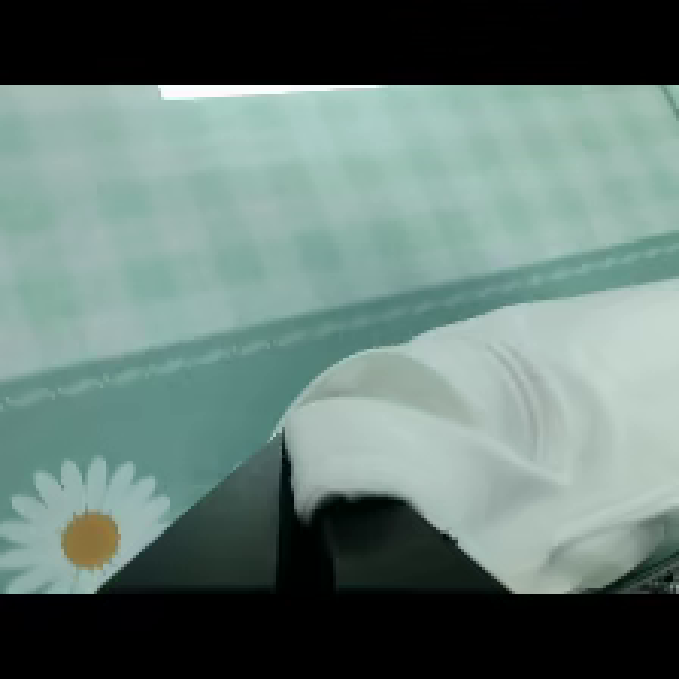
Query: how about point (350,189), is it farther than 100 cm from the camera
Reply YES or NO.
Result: NO
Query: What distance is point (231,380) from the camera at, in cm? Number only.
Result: 58.8
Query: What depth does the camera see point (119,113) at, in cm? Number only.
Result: 65.0
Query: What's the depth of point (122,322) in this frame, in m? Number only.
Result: 0.576
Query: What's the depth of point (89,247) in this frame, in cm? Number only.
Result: 59.3
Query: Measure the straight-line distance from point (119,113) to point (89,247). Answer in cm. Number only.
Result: 14.0
